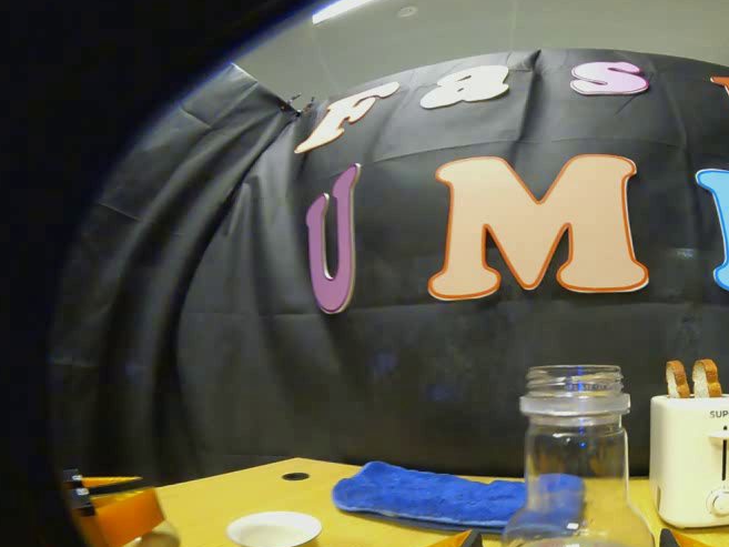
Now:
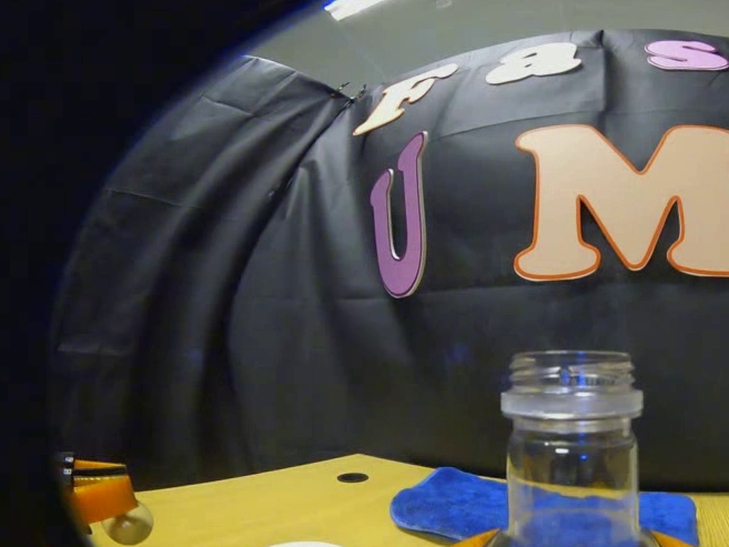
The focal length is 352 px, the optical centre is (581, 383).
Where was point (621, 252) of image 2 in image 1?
[518, 274]
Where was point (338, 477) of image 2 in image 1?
[283, 477]
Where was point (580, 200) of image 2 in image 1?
[486, 228]
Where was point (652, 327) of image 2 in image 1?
[542, 337]
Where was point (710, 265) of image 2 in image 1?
[594, 283]
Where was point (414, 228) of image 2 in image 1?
[345, 250]
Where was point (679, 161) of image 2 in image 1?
[575, 190]
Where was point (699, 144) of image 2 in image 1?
[595, 173]
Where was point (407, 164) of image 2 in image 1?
[341, 192]
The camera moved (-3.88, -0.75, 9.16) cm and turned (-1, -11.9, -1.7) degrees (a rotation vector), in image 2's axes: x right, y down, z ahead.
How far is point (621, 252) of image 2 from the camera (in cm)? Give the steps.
Match in image 1: (518, 274)
Lens distortion: too large to triangulate
Estimated depth ≈ 44.9 cm
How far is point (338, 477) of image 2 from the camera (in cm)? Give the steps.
Match in image 1: (283, 477)
Lens distortion: too large to triangulate
Estimated depth ≈ 49.0 cm
